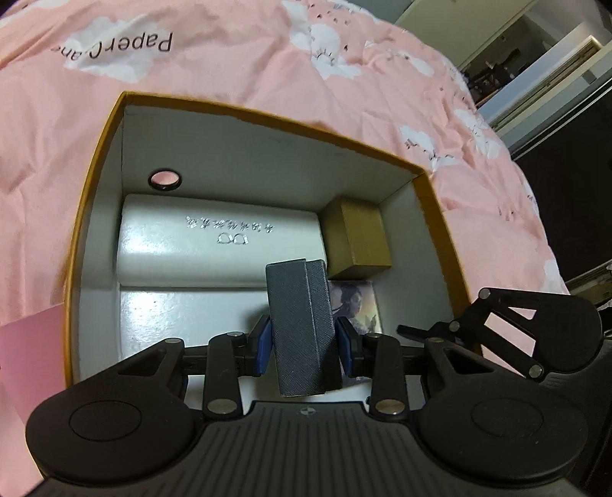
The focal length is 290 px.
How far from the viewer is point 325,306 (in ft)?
0.42

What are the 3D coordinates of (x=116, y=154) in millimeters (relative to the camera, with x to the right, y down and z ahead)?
(-96, -51, 113)

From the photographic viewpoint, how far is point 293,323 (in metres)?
0.12

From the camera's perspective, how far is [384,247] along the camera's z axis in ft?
0.71

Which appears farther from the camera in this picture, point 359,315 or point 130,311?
point 359,315

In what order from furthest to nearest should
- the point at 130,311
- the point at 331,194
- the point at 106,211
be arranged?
the point at 331,194
the point at 130,311
the point at 106,211

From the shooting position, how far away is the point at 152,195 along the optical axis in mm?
170

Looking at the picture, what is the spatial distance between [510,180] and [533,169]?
4.131 ft

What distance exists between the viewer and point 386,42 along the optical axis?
2.148 feet

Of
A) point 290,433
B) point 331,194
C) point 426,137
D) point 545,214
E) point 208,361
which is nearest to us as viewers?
point 290,433

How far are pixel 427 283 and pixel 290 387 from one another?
4.86 inches

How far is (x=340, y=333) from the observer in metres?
0.12

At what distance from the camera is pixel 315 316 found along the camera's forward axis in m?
0.12

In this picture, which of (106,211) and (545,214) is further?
(545,214)

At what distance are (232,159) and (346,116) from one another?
7.43 inches

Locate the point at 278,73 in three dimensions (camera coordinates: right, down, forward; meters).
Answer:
(-0.033, -0.203, 0.272)

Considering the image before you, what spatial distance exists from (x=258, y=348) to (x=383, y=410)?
0.06m

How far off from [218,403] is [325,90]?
32.3 cm

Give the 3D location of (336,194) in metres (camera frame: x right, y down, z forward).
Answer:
(0.022, -0.046, 0.212)

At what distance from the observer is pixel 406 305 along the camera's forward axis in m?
0.20

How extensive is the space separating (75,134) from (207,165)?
12.4 cm

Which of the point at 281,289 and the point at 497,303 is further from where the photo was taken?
the point at 497,303

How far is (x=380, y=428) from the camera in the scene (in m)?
0.05
